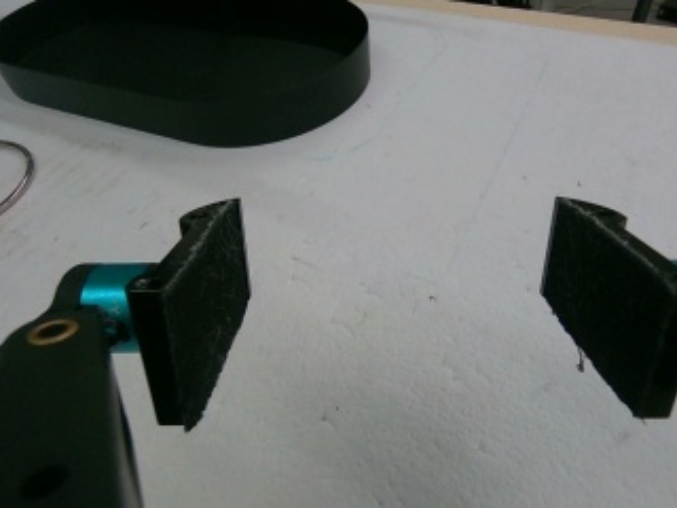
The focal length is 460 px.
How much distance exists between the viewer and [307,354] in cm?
17.3

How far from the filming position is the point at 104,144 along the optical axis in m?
0.29

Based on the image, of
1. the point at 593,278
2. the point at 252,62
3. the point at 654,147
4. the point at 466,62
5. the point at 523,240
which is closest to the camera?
the point at 593,278

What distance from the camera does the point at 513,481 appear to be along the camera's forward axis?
13.5 centimetres

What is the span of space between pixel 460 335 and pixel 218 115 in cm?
17.5

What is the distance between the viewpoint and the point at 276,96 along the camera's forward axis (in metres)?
0.25

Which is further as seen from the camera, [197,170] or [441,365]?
[197,170]

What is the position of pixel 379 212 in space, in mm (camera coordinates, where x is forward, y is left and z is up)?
(219, -20, 20)

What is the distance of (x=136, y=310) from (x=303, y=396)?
3.91 inches

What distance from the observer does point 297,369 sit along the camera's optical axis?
0.17 meters

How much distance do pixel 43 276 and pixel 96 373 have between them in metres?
0.19

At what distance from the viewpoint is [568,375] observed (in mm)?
154

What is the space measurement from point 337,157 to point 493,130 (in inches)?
3.47

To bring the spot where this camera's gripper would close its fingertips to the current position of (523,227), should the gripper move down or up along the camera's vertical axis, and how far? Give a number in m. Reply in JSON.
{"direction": "up", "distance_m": 0.020}

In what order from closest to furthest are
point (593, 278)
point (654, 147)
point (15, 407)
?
point (15, 407) < point (593, 278) < point (654, 147)

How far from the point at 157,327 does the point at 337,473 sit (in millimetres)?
95

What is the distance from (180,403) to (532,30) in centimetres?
35.1

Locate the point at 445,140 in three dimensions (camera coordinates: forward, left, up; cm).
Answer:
(25.0, -5.9, 6.2)

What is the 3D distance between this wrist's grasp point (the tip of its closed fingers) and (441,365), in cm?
6.5

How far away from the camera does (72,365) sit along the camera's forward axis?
0.215 feet

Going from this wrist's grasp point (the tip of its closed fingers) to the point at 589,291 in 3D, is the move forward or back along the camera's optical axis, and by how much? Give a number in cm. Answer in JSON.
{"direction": "back", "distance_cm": 2.2}

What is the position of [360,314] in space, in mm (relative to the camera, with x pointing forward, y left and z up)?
(182, -9, -24)

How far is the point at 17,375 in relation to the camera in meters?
0.06

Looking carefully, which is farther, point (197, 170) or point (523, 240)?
point (197, 170)

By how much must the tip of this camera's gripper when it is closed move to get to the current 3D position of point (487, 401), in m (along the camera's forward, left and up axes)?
(0.041, -0.037, -0.041)

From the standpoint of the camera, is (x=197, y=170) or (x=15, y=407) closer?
(x=15, y=407)

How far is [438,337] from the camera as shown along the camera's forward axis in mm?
171
